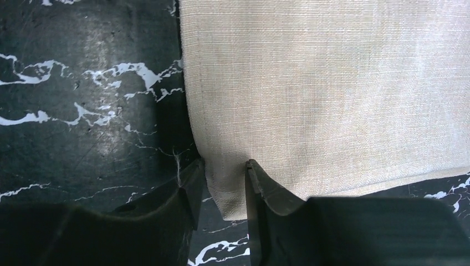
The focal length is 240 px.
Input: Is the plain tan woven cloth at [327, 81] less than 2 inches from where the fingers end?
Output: nope
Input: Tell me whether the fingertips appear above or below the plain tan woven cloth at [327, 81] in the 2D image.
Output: below
